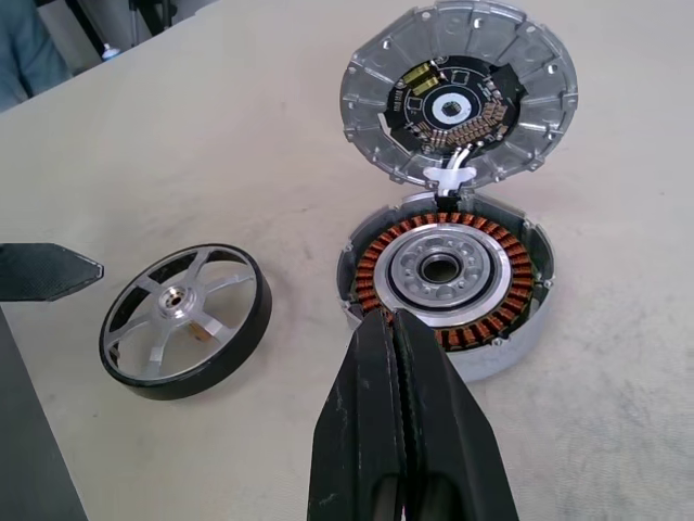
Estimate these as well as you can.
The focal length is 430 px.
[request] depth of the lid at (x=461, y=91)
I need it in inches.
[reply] 6.4 inches
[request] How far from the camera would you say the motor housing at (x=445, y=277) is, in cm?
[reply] 18.2 centimetres
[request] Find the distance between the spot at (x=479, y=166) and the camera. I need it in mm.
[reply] 189 millimetres
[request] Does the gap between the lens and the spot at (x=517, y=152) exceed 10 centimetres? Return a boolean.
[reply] True
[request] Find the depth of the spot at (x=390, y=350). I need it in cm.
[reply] 7.8 centimetres
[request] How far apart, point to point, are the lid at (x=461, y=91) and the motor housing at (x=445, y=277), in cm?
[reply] 7.5 centimetres
